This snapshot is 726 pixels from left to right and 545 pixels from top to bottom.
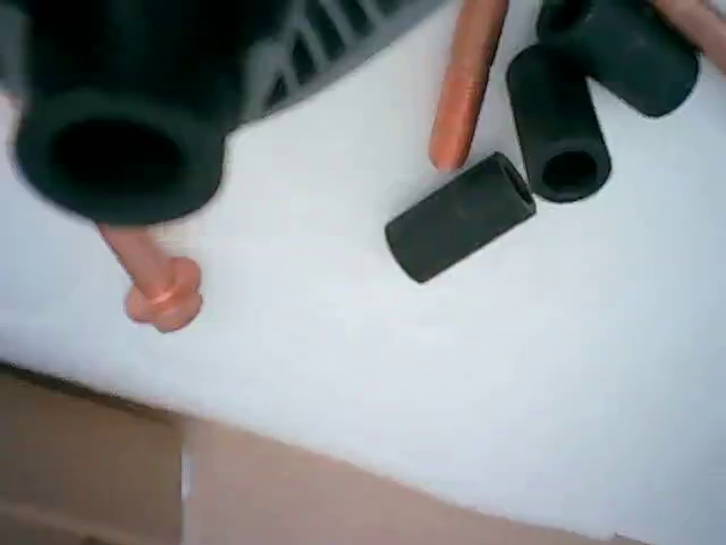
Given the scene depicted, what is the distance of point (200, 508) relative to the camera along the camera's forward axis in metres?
0.211

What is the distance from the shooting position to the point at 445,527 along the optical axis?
0.201m

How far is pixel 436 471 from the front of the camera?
0.211 meters

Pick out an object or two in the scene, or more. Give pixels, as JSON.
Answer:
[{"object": "black sleeve", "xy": [120, 154]}]

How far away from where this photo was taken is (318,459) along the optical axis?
0.210m

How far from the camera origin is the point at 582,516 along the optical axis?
0.660 feet

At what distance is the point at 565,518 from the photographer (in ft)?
0.661

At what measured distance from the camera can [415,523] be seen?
0.202 m
